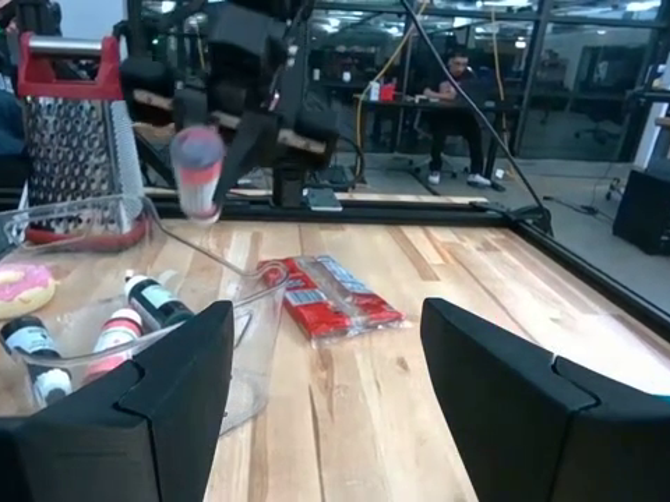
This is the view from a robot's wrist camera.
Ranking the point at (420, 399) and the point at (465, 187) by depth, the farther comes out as the point at (465, 187).
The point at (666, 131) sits 3.6 m from the camera.
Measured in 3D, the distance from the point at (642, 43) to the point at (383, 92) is 2.8 m.
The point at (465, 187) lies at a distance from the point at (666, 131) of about 1.5 m.
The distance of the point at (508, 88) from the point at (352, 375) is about 4.9 m.
